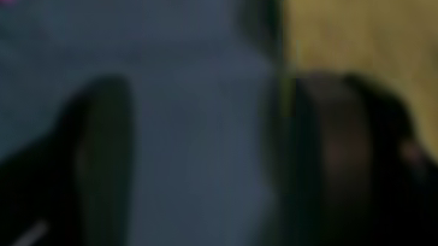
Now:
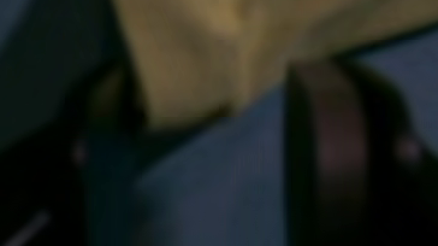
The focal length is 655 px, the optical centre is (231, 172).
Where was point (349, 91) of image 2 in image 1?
on the gripper
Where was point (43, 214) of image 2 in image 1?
on the gripper
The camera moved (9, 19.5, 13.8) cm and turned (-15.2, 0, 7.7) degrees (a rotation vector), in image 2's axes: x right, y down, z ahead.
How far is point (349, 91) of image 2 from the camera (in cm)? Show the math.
In image 1: it moves with the camera, so can't triangulate
Depth ≈ 9.0 cm
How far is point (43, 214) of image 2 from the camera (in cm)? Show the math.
In image 1: it moves with the camera, so can't triangulate
Depth ≈ 7.8 cm
